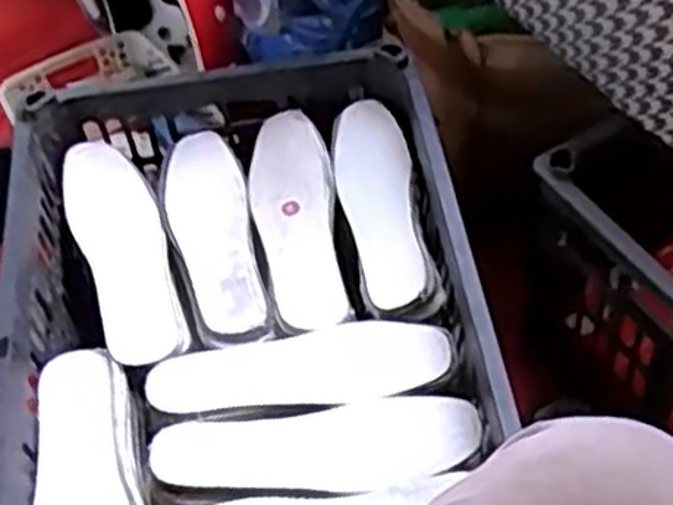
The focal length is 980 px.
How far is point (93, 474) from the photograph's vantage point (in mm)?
690

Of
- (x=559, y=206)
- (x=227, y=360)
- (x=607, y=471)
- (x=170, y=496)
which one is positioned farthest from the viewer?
(x=559, y=206)

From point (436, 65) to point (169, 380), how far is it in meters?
0.39

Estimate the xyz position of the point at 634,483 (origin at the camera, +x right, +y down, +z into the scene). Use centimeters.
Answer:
(12.3, 9.5, 39.0)

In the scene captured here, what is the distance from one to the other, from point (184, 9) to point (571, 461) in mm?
933

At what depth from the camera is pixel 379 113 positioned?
87.4 centimetres

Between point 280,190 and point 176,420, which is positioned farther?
point 280,190

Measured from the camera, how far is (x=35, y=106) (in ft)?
2.78

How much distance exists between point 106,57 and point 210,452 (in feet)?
2.21

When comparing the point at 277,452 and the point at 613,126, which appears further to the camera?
the point at 613,126

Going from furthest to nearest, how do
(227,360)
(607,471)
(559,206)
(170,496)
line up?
1. (559,206)
2. (227,360)
3. (170,496)
4. (607,471)

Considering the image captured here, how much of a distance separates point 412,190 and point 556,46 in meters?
0.17

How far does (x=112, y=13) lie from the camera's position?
1.27 metres

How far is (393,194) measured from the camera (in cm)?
82.1

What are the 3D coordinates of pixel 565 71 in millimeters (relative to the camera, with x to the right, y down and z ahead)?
(200, -157, 850)

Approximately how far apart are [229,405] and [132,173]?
0.27 metres

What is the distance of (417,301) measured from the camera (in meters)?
0.76

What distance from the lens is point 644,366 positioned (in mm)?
810

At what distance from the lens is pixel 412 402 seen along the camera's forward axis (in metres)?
0.70

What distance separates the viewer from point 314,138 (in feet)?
2.88

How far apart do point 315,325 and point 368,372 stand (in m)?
0.06

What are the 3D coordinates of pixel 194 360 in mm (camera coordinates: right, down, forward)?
(-108, 83, 750)

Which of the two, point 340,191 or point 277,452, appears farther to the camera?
point 340,191
